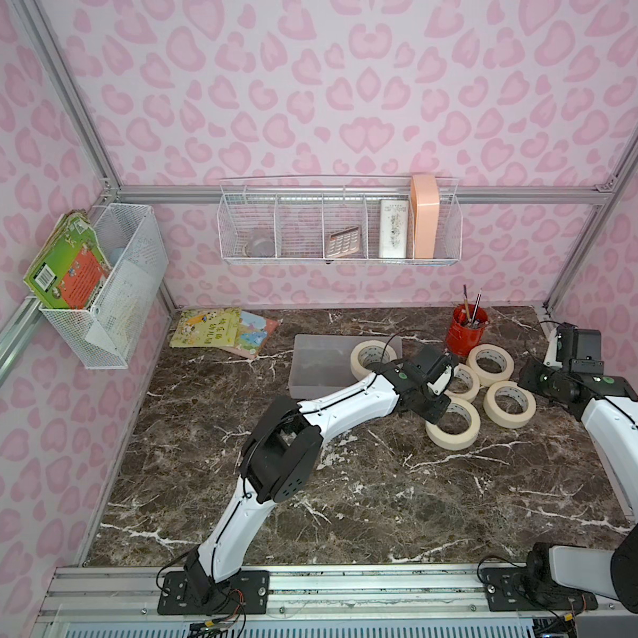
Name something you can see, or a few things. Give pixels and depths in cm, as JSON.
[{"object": "pink rectangular case", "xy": [425, 189], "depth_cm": 83.1}, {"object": "green red book", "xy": [68, 269], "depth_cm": 73.2}, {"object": "clear tape roll", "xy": [260, 242], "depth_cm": 95.1}, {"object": "white paper sheet", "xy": [125, 285], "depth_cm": 87.8}, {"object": "white patterned box", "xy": [393, 214], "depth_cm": 93.9}, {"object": "small pink calculator", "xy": [340, 242], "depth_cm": 96.8}]
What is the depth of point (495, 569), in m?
0.765
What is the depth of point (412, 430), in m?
0.971
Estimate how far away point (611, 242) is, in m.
1.011
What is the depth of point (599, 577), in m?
0.524
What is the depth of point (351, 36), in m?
0.757
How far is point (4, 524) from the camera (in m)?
0.672
